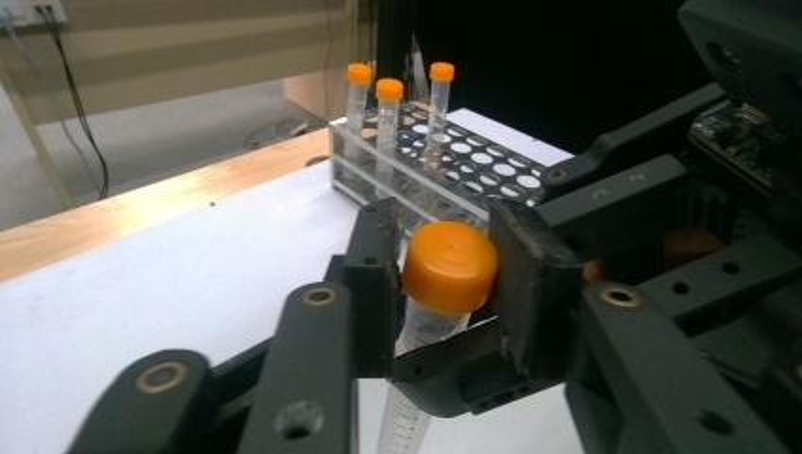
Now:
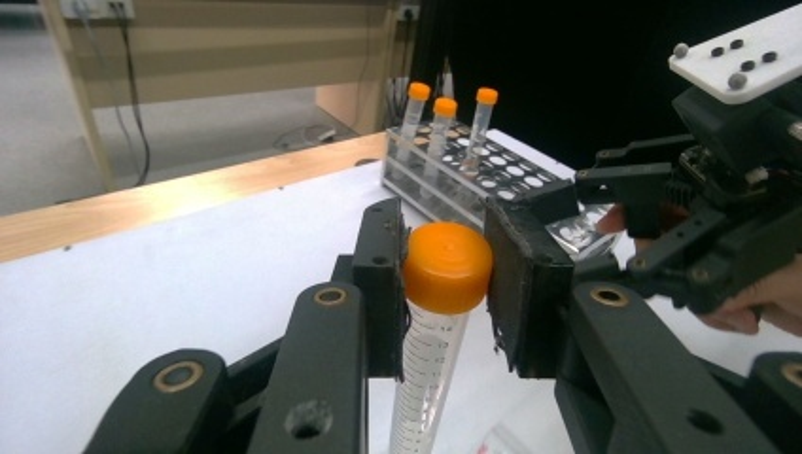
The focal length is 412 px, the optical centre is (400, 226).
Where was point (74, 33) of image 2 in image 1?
[2, 44]
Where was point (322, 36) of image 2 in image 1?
[279, 25]
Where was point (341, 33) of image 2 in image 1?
[299, 19]
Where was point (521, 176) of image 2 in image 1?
[489, 164]
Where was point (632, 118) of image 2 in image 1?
[613, 81]
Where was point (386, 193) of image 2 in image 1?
[339, 197]
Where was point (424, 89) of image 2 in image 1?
[366, 71]
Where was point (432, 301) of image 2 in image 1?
moved
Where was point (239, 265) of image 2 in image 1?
[152, 310]
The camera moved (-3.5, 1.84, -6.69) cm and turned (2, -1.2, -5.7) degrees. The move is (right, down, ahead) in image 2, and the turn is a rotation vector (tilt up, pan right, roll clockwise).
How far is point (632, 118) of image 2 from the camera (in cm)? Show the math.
In image 1: (613, 81)
Lens distortion: small
With the camera's turn undone = (613, 81) rotated by (-2, 1.2, 5.7) degrees = (634, 118)
Disparity in x = 634 - 632 = 2 px, too small to triangulate
Depth: about 103.4 cm
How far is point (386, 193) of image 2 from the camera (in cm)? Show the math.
In image 1: (339, 197)
Lens distortion: small
With the camera's turn undone = (339, 197) rotated by (-2, 1.2, 5.7) degrees = (350, 206)
Disparity in x = 350 - 386 = -36 px
Pixels from centre = 350 - 400 = -50 px
Depth = (focal length * move right - pixels from centre * move ahead) / disparity = (412 * (-3.5) - (-50) * (-6.69)) / (-36) = (-1442 - 334.5) / (-36) = -1776.5 / (-36) = 49.3 cm
